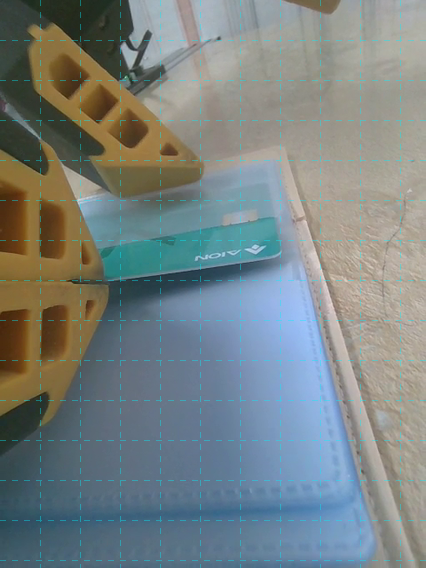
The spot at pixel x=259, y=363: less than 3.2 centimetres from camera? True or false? false
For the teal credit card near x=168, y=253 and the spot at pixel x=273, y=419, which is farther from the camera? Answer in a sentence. Between the teal credit card near x=168, y=253 and the spot at pixel x=273, y=419, the one lying at greater depth is the teal credit card near x=168, y=253.
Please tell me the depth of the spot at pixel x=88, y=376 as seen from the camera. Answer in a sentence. Seen from the camera, the spot at pixel x=88, y=376 lies at a depth of 8.6 centimetres.
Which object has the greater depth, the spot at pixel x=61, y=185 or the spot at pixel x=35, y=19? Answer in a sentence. Checking the spot at pixel x=61, y=185 against the spot at pixel x=35, y=19, the farther from the camera turns out to be the spot at pixel x=35, y=19.
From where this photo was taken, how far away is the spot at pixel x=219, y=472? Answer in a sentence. From the viewpoint of this photo, the spot at pixel x=219, y=472 is 6.1 centimetres away.
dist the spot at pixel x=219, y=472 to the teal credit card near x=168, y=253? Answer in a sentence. The distance separating the spot at pixel x=219, y=472 and the teal credit card near x=168, y=253 is roughly 6.3 centimetres.
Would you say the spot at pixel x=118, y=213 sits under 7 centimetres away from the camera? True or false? false
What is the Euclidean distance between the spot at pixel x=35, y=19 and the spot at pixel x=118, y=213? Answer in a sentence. A straight line from the spot at pixel x=35, y=19 to the spot at pixel x=118, y=213 would be 6.4 centimetres long.
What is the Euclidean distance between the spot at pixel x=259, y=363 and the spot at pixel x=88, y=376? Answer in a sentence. The direct distance between the spot at pixel x=259, y=363 and the spot at pixel x=88, y=376 works out to 4.3 centimetres.
